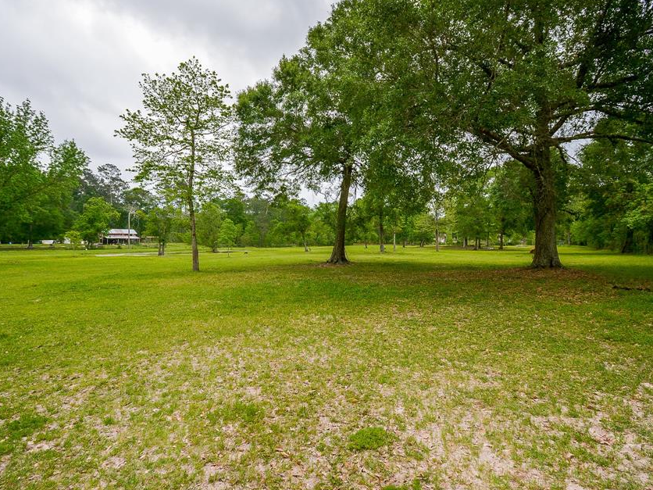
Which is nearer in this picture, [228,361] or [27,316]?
[228,361]

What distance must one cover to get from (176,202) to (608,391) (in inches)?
886

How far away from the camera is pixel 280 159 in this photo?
68.1 ft

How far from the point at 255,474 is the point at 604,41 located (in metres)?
16.4

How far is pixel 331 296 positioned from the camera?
12431 millimetres

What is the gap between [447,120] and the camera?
35.8 ft

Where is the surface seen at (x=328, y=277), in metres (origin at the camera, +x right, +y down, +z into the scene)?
(0.09, 1.76, 17.45)

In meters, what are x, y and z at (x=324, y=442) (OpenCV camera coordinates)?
(-0.03, 2.52, 4.04)

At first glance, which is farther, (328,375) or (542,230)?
(542,230)

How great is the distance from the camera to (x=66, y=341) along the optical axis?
7.66m

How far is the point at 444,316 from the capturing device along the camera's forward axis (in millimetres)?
9408

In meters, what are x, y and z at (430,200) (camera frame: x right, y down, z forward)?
(5.27, -2.29, 15.80)

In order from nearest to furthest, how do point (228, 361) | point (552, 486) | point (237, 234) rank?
point (552, 486) < point (228, 361) < point (237, 234)

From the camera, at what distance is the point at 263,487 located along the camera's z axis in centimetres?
336

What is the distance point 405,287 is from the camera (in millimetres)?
14014

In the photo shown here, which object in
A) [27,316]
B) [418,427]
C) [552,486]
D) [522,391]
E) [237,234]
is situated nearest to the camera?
[552,486]

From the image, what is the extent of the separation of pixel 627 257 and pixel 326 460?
40.6 meters

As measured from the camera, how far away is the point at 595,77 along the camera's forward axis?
40.4 feet

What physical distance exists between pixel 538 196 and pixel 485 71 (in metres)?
8.22

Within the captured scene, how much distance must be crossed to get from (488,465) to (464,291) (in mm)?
9928

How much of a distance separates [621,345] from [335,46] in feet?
62.4

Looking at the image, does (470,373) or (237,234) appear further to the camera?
(237,234)

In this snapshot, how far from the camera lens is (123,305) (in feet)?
36.6
